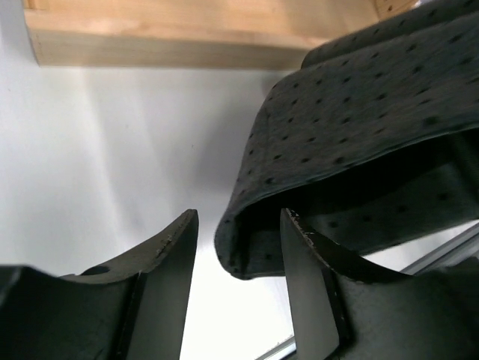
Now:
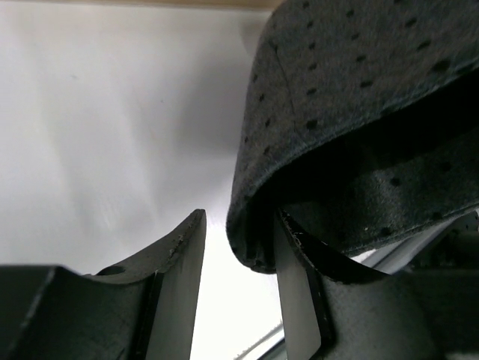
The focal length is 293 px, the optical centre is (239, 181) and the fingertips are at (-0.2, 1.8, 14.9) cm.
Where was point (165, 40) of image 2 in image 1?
[200, 96]
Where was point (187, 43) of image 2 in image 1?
[217, 97]
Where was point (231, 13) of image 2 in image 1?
[256, 72]
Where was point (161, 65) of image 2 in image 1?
[193, 116]
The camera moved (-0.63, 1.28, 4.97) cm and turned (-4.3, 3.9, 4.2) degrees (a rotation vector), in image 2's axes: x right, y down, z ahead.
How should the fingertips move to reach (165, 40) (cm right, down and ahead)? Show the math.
Same point in image 1: (200, 96)
Lens distortion: small
Without the rotation = (200, 96) rotated by (4.3, -3.9, -4.2) degrees = (171, 74)
Disparity in y = 74 - 40 = 34 px
Pixels from centre = 74 - 181 = -107 px
Depth = (focal length * move down - pixels from centre * move ahead) / disparity = (293 * 1.28 - (-107) * 4.97) / 34 = (375.04 - (-531.79)) / 34 = 906.83 / 34 = 26.7 cm
Right of the camera = (x - centre x) * depth / focal length = (165 - 239) * 26.7 / 293 = -6.7 cm
Down from the camera = (y - centre y) * depth / focal length = (40 - 181) * 26.7 / 293 = -12.8 cm
From the fingertips = (right, down, depth) - fingertips = (-6.7, -12.8, 26.7) - (-0.2, 1.8, 14.9) = (-6.5, -14.6, 11.8) cm
Is that point where the fingertips would close? no
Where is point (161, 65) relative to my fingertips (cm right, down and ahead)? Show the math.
Same point in image 1: (193, 116)
Lens distortion: small
Without the rotation = (193, 116) rotated by (4.3, -3.9, -4.2) degrees = (166, 96)
Disparity in y = 96 - 65 = 31 px
Pixels from centre = 96 - 181 = -85 px
Depth = (focal length * move down - pixels from centre * move ahead) / disparity = (293 * 1.28 - (-85) * 4.97) / 31 = (375.04 - (-422.45)) / 31 = 797.49 / 31 = 25.7 cm
Right of the camera = (x - centre x) * depth / focal length = (161 - 239) * 25.7 / 293 = -6.8 cm
Down from the camera = (y - centre y) * depth / focal length = (65 - 181) * 25.7 / 293 = -10.2 cm
From the fingertips = (right, down, depth) - fingertips = (-6.8, -10.2, 25.7) - (-0.2, 1.8, 14.9) = (-6.6, -12.0, 10.8) cm
Is that point where the fingertips would close? no
